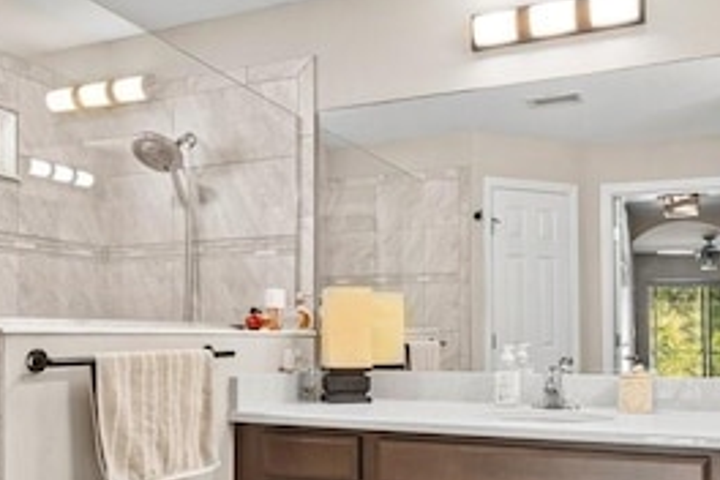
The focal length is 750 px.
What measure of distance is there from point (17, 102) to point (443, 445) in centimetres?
141

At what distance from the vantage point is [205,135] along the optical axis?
2.60 meters

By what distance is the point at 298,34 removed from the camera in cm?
311

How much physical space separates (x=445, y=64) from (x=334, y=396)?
1.27 metres

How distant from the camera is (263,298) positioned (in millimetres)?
2780

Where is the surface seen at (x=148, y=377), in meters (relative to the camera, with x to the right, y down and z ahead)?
(-0.53, 0.36, 1.89)

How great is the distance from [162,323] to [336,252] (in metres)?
0.85

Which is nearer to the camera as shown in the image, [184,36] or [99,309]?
[99,309]

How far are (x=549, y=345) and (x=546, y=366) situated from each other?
0.07 m

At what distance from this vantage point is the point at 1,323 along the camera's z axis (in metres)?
1.68

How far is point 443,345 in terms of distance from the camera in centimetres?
266

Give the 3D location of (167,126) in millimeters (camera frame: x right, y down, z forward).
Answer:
(-597, -336, 2429)

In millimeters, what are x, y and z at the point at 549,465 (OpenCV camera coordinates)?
(489, 583, 1858)

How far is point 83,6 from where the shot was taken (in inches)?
85.9

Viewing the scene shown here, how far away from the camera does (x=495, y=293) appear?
2.60 meters

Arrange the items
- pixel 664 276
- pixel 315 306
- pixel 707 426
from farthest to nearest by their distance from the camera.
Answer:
pixel 315 306 → pixel 664 276 → pixel 707 426

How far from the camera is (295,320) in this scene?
9.18 feet

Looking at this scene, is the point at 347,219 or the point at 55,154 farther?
the point at 347,219

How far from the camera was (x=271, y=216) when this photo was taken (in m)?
2.88

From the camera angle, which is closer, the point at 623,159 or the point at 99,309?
the point at 99,309

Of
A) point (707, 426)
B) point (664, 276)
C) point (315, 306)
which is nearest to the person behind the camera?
point (707, 426)

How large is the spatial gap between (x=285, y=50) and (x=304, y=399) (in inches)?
54.9

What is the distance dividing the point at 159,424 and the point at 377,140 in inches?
55.9
